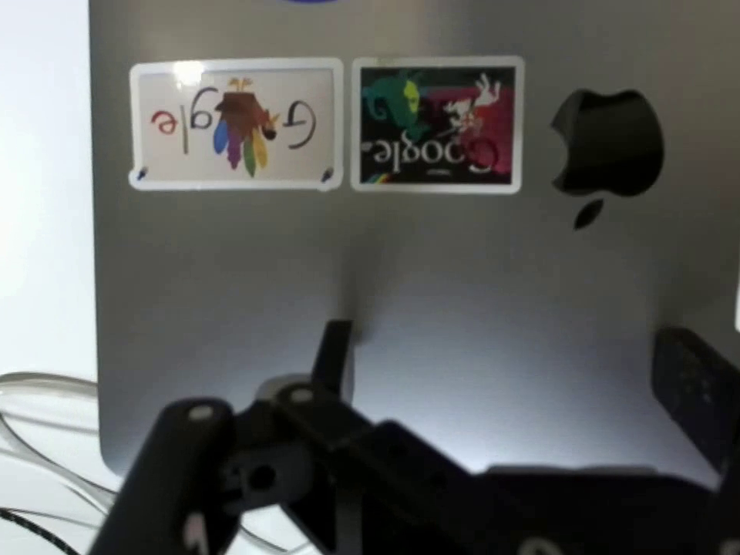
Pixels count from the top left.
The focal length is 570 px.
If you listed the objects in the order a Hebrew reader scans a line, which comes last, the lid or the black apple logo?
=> the lid
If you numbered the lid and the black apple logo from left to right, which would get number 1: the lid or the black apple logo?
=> the lid
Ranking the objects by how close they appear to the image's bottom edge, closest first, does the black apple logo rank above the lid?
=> no
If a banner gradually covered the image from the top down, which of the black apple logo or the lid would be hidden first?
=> the black apple logo
